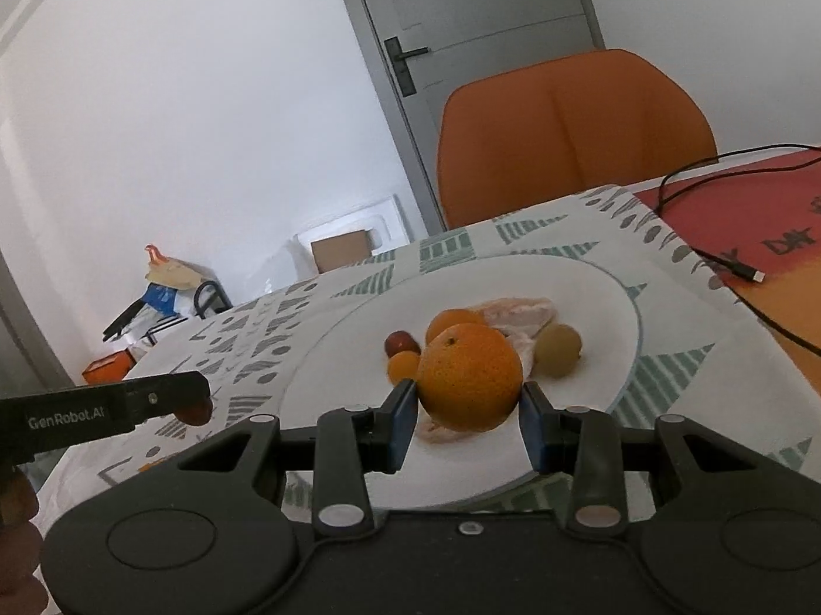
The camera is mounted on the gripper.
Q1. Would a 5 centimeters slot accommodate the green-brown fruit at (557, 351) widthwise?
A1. Yep.

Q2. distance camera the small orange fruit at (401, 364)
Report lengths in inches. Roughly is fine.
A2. 10 inches.

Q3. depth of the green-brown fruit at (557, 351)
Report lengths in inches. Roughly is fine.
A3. 9 inches.

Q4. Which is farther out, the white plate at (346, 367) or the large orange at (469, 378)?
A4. The white plate.

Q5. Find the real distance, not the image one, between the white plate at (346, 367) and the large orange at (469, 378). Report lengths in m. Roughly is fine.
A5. 0.18 meters.

